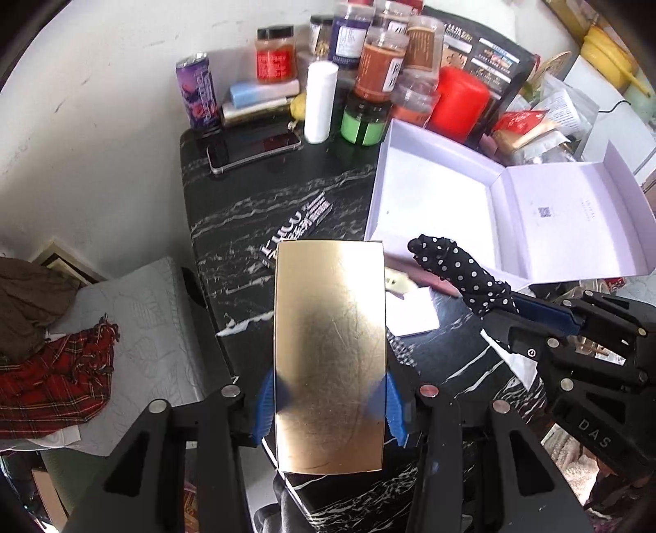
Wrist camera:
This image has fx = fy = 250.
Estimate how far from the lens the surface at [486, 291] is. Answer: ~129 millimetres
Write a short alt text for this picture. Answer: Black robotic grippers hold a box above a cluttered dark marble-patterned table.
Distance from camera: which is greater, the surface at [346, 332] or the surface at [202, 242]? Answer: The surface at [202, 242]
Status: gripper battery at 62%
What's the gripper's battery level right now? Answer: 62%
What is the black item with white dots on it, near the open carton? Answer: A piece of polka-dot fabric, possibly a bow or hair tie
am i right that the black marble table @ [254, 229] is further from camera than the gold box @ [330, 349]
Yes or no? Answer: Yes
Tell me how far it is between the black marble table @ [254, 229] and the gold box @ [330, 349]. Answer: ~237 millimetres
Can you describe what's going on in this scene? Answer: A gripper with blue pads is holding a shiny gold box over a black marble-patterned table. The table is crowded with jars, a can, a phone and an open pale lilac box, and another black gripper reaches in from the right. To the left, a red plaid cloth and a brown garment lie on a light grey surface.
